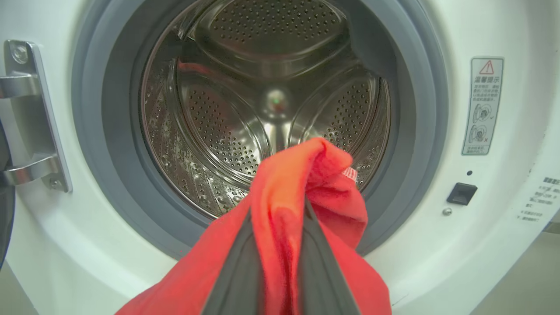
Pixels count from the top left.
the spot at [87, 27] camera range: 158 mm
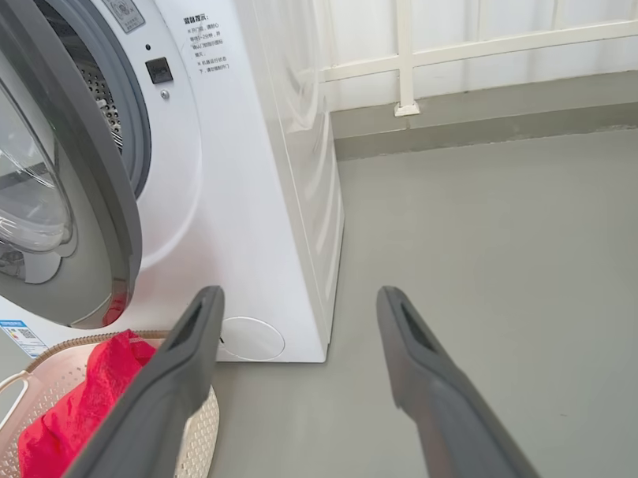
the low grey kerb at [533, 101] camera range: 1124 mm
